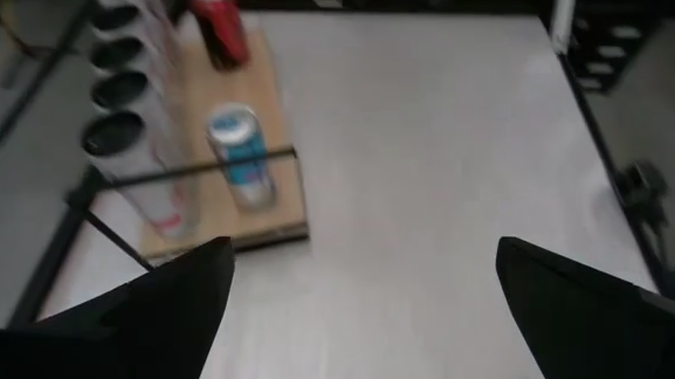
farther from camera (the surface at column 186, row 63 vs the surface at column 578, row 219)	The surface at column 186, row 63.
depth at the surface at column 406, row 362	16 inches.
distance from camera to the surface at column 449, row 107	24 inches.
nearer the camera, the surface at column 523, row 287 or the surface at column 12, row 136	The surface at column 523, row 287.
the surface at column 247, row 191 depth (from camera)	16 inches.
